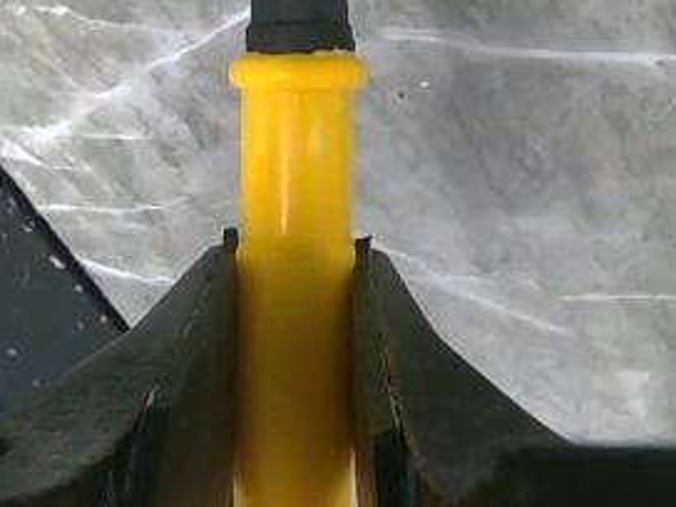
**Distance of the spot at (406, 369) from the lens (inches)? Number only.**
3.9

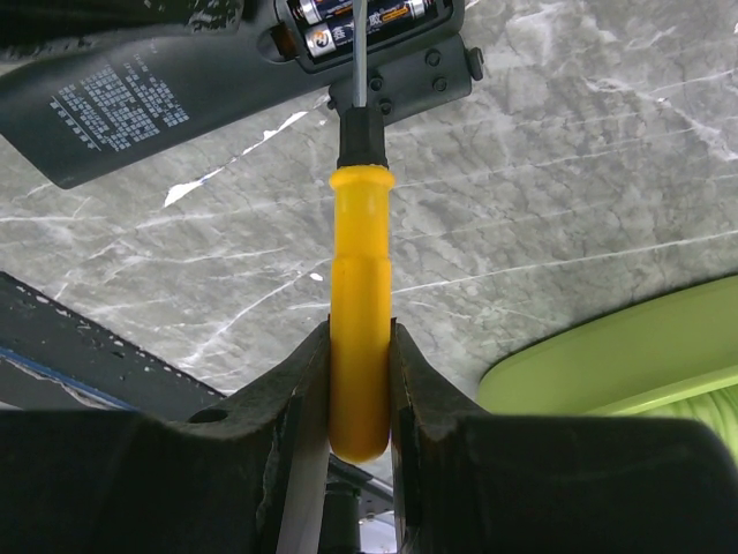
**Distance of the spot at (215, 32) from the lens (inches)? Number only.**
6.0

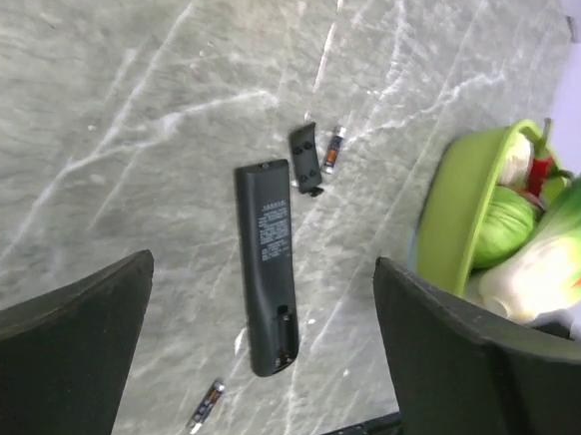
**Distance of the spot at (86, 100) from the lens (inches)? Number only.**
8.2

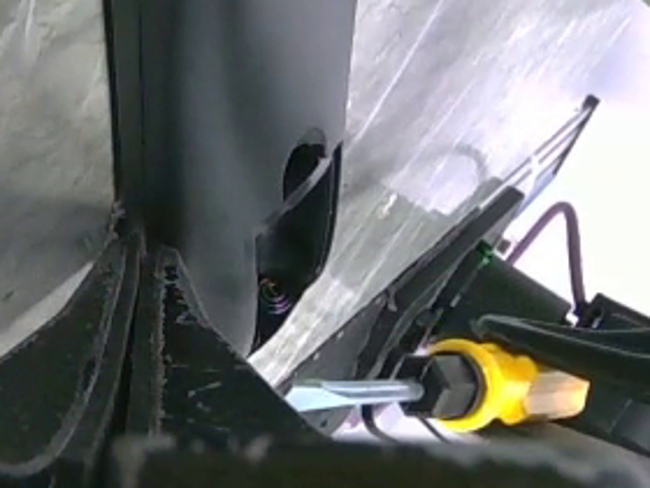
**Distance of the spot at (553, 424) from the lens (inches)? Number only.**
8.8

